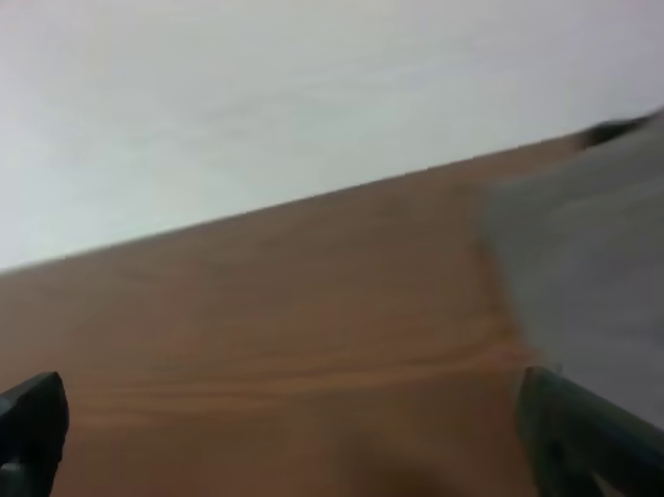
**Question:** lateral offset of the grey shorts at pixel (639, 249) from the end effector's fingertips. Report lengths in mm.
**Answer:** Right 240 millimeters

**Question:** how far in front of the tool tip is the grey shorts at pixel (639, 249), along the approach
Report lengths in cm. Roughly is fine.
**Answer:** Approx. 21 centimeters

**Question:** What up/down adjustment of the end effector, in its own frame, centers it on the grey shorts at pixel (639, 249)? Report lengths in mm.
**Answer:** Down 64 millimeters

